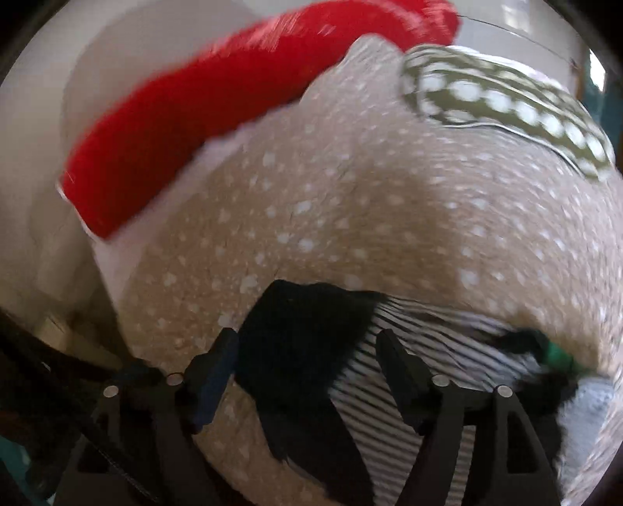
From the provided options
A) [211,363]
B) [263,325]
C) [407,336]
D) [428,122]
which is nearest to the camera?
[211,363]

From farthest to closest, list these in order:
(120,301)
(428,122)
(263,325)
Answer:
1. (428,122)
2. (120,301)
3. (263,325)

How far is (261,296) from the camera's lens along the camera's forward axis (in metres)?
0.186

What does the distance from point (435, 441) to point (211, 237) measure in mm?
249

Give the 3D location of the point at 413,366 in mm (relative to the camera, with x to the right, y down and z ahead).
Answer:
(42, 38, 82)

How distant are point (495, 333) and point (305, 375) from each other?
137 millimetres

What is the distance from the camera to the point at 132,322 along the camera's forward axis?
0.204 m

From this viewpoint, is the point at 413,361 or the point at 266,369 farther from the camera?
the point at 266,369

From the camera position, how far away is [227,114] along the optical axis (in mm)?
338

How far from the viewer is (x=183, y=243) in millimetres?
241

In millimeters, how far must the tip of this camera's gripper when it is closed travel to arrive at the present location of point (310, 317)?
36

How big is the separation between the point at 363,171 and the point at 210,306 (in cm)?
20.3

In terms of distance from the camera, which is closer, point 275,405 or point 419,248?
point 275,405

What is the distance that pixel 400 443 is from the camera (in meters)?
0.112

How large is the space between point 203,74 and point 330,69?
243mm

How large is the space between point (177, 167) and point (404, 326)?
1.338 ft

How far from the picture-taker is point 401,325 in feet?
0.485

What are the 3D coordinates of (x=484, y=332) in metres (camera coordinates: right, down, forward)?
(0.123, 0.045, 0.128)

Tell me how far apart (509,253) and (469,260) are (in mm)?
47

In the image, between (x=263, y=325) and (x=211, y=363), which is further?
(x=263, y=325)

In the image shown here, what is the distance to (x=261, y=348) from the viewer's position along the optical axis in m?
0.164

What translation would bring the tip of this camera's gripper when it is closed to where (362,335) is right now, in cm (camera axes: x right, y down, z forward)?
(3.5, 0.8, 2.1)

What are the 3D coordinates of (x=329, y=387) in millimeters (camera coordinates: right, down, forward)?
(14, 77, 141)

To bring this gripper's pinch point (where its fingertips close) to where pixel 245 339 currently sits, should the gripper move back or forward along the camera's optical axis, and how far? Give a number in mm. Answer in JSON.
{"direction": "forward", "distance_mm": 41}

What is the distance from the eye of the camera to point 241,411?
0.149 metres

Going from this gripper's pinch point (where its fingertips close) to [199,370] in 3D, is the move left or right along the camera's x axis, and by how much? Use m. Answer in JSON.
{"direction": "left", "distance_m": 0.043}

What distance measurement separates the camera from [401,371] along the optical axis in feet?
0.275
